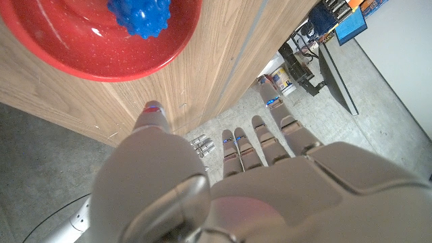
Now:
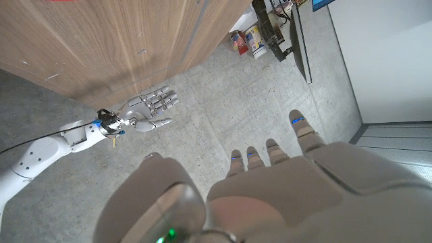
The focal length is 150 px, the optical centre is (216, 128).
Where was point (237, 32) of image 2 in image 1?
[264, 76]
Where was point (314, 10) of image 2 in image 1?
[340, 44]
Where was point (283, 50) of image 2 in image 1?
[314, 85]
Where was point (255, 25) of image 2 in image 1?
[281, 67]
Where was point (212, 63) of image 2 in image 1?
[242, 106]
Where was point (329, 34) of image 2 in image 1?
[363, 62]
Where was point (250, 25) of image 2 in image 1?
[276, 67]
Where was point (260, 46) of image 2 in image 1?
[288, 84]
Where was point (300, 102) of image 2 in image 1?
[345, 135]
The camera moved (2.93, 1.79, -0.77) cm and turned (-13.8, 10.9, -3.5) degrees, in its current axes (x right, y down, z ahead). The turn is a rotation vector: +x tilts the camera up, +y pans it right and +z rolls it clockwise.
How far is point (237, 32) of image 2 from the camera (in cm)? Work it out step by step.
Match in image 1: (264, 76)
Lens distortion: small, but non-square pixels can throw off triangulation
Depth by eye ~ 107.9 cm
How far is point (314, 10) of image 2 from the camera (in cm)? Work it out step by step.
Match in image 1: (340, 44)
Lens distortion: small, but non-square pixels can throw off triangulation
Depth by eye ~ 128.4 cm
